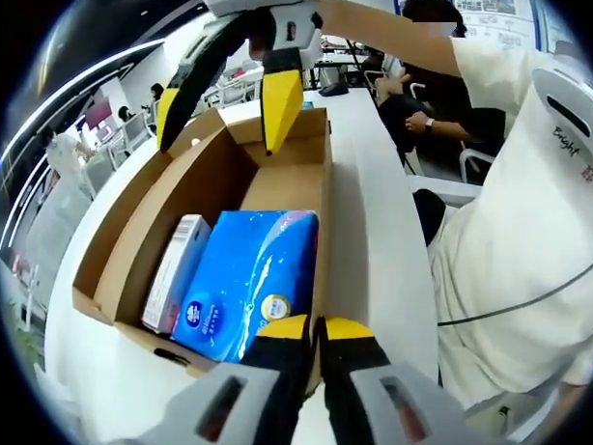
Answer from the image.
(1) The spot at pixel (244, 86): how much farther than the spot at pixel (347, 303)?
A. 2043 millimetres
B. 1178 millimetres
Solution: A
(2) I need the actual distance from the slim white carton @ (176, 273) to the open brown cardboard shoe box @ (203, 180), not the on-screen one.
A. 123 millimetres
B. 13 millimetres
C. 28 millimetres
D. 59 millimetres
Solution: A
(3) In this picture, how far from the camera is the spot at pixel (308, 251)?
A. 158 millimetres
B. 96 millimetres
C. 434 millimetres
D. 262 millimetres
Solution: A
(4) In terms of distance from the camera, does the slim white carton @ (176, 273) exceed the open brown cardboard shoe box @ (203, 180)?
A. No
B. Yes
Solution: A
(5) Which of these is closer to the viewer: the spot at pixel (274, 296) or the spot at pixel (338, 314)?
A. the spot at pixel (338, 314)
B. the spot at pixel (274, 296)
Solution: B
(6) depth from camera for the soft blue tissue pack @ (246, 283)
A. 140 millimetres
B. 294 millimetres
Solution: A
